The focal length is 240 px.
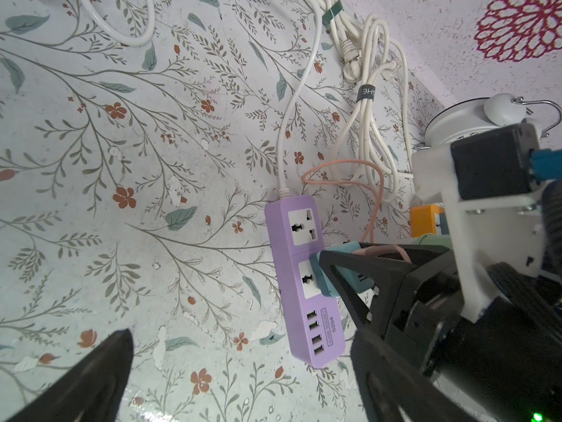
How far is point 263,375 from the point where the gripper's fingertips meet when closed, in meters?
0.164

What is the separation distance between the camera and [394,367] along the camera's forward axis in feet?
0.261

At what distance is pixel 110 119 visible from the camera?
0.610ft

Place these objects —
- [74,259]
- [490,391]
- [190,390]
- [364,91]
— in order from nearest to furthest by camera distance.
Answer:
[490,391] → [74,259] → [190,390] → [364,91]

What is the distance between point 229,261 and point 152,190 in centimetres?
9.5

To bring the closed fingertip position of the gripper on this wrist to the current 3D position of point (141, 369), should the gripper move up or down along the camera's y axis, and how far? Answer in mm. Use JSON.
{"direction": "down", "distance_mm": 66}

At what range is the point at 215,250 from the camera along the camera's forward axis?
0.219m

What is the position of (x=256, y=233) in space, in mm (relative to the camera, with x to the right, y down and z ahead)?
(-27, 22, 247)

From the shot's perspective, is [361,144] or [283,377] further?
[361,144]

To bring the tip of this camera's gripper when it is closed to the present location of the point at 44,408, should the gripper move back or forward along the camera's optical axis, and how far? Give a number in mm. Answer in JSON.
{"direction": "back", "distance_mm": 45}

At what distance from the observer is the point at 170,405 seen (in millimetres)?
178

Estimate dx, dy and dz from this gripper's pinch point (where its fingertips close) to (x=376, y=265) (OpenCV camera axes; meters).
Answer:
(0.079, -0.014, 0.082)

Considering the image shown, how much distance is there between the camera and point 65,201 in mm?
160

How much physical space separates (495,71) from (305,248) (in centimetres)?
58.2

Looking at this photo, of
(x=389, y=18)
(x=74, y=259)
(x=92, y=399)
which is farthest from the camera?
(x=389, y=18)

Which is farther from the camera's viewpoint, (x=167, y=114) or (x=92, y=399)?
(x=167, y=114)

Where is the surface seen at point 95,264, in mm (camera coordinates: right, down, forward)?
(-144, 39, 164)

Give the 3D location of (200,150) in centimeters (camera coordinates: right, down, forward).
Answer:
(-8.2, -5.7, 22.8)

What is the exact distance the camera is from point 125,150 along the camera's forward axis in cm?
18.9

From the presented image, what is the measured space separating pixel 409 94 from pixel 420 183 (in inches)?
16.76

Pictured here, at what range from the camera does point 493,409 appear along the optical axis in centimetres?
12.8

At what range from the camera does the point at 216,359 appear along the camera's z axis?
0.669 ft

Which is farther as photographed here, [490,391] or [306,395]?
[306,395]

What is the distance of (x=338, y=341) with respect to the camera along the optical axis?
0.242 meters

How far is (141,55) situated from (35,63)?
0.084m

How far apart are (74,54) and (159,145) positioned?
0.321 feet

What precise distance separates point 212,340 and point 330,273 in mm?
118
